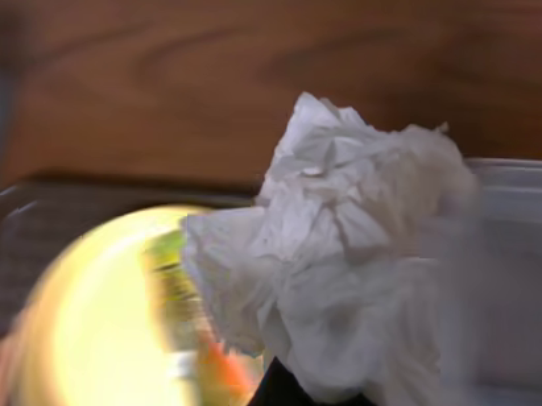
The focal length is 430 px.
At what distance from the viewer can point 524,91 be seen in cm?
30.5

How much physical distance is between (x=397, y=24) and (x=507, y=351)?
25.3 centimetres

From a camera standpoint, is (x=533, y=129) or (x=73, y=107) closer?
(x=533, y=129)

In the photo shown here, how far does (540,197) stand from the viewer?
0.285 m

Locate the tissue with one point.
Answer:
(340, 253)

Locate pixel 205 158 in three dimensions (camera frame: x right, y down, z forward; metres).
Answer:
(-0.048, -0.033, 0.325)

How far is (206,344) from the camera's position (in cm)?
29.0

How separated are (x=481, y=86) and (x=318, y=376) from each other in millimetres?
309

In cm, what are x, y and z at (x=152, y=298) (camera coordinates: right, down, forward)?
(-8.0, 6.6, 30.3)

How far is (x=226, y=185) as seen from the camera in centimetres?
31.8

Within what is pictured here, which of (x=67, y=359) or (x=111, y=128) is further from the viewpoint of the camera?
(x=111, y=128)

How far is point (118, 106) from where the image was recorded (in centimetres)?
34.3

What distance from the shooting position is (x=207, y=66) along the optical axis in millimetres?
341

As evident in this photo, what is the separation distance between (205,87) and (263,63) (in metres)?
0.049

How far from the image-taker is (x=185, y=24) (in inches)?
13.83

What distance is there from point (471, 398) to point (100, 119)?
0.332 meters

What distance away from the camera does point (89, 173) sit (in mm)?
333
